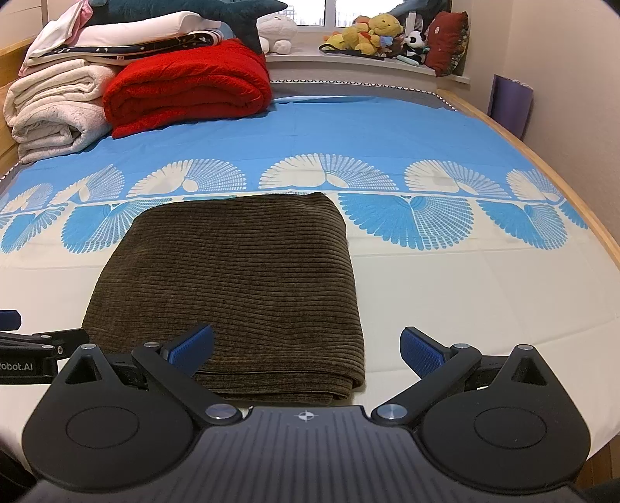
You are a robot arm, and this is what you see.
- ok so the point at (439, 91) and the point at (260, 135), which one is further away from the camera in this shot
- Between the point at (439, 91) and the point at (260, 135), the greater distance from the camera belongs to the point at (439, 91).
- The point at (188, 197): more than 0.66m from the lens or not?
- no
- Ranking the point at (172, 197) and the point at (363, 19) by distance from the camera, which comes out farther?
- Ranking the point at (172, 197) and the point at (363, 19) by depth, the farther comes out as the point at (363, 19).
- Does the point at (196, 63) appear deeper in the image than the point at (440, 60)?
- no
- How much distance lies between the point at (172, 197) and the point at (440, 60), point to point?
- In the real scene, the point at (172, 197) and the point at (440, 60) are separated by 1.366m, point to point.
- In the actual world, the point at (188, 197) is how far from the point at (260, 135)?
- The point at (188, 197) and the point at (260, 135) are 0.315m apart.
